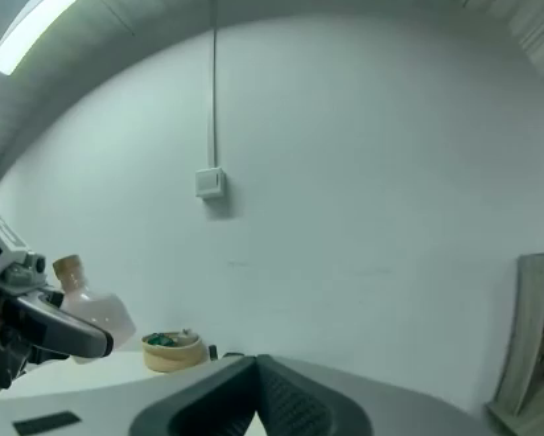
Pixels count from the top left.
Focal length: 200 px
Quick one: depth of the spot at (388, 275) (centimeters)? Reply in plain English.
The distance between the lens and the spot at (388, 275) is 55.2 cm.
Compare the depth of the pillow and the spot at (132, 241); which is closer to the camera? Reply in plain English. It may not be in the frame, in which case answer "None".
None
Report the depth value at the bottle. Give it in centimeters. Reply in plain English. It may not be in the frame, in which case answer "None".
The photo places the bottle at a depth of 13.3 cm.
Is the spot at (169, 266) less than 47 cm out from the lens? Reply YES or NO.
NO
